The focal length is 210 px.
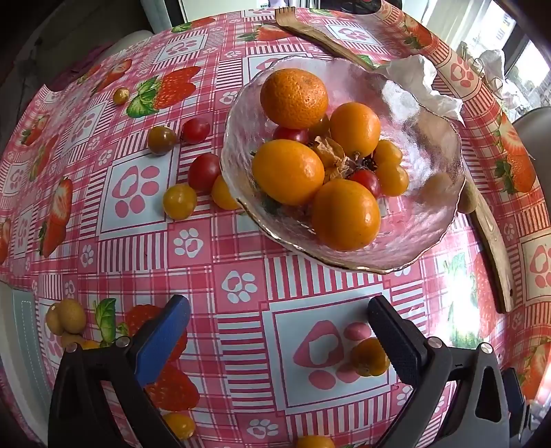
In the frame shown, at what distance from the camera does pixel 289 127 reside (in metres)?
0.101

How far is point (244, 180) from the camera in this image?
92 millimetres

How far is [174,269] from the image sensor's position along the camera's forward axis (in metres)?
0.116

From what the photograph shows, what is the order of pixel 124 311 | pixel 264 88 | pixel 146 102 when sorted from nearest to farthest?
pixel 264 88 → pixel 124 311 → pixel 146 102

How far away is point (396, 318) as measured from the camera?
0.079 metres

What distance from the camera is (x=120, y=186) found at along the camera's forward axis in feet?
0.430

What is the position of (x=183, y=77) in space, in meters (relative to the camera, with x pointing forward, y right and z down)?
(0.164, -0.101, -0.170)

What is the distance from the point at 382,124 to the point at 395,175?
0.148 feet

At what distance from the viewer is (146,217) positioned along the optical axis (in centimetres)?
12.4

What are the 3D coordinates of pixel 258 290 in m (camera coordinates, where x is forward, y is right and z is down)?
(0.113, -0.011, 0.030)

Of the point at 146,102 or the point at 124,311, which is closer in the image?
the point at 124,311

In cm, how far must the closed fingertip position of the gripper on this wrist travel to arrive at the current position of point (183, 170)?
10.4

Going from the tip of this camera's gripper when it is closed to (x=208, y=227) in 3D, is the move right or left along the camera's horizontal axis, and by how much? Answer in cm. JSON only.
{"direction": "left", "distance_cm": 4.1}

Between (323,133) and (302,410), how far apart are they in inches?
6.53

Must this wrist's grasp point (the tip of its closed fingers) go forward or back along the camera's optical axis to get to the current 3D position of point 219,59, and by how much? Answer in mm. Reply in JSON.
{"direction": "forward", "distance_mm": 40}

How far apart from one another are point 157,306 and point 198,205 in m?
0.068

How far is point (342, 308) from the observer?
4.33 inches

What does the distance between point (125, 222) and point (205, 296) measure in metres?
0.082

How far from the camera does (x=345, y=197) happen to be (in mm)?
89

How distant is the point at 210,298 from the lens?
11.2 cm

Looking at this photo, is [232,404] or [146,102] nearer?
[232,404]

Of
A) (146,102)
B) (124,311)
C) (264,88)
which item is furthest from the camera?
(146,102)

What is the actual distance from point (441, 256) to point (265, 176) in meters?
0.128

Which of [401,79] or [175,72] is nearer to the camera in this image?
[401,79]

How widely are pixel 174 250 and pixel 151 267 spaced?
0.020 metres

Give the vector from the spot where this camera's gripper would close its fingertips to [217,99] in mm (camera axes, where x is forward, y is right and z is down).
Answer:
(20, -52, -152)

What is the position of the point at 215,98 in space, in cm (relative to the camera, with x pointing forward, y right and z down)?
(15.1, -5.4, -11.9)
